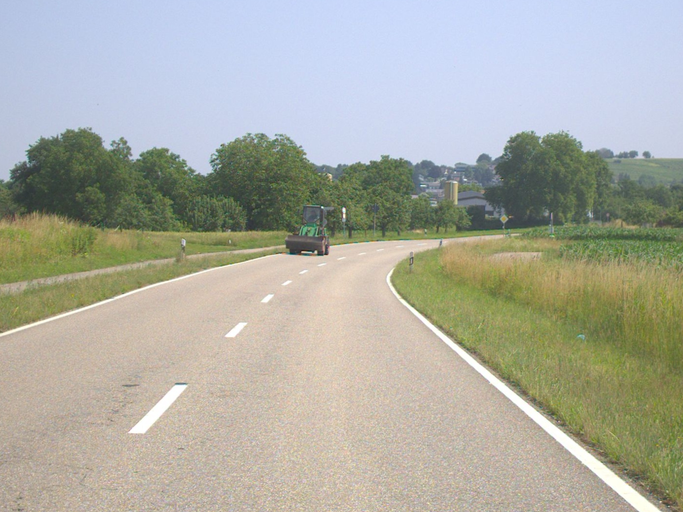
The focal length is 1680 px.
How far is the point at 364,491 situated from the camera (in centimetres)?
995

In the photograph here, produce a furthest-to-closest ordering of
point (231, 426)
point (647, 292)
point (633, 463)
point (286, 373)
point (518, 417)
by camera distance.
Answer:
point (647, 292) → point (286, 373) → point (518, 417) → point (231, 426) → point (633, 463)

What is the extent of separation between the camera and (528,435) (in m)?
12.9

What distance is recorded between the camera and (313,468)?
1084cm

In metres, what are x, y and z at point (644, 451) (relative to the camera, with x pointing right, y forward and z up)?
(2.01, 11.10, -1.29)

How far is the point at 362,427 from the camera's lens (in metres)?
13.4

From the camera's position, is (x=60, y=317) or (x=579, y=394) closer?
(x=579, y=394)

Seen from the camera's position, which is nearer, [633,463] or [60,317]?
[633,463]

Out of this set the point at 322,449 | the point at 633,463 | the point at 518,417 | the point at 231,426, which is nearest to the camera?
the point at 633,463

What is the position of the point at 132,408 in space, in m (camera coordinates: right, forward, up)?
(-1.80, 14.41, -1.30)

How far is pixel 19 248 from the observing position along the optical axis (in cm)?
5468

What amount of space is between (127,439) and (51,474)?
1.84 m

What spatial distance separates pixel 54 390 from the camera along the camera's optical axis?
15.8 meters

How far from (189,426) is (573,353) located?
8240 mm

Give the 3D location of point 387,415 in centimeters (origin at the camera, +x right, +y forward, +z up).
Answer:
(39, 1424, -135)

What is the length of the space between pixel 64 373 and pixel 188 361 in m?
2.25

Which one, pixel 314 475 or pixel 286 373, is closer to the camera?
pixel 314 475

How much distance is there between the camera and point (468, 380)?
58.3 feet

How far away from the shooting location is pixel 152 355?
20254mm

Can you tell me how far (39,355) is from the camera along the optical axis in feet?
65.7

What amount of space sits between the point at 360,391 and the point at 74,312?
1371 cm

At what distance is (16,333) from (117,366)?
19.0 ft

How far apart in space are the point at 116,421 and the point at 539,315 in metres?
15.7
